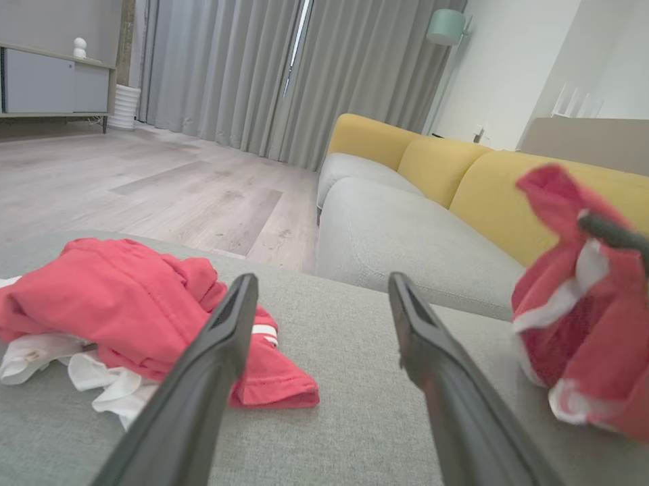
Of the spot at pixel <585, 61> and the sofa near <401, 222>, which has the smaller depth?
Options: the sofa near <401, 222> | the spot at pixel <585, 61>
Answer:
the sofa near <401, 222>
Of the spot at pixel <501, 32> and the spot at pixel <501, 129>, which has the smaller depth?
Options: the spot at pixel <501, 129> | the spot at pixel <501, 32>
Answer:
the spot at pixel <501, 129>
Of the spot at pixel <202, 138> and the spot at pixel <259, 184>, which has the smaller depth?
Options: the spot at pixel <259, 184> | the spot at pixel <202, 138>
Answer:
the spot at pixel <259, 184>
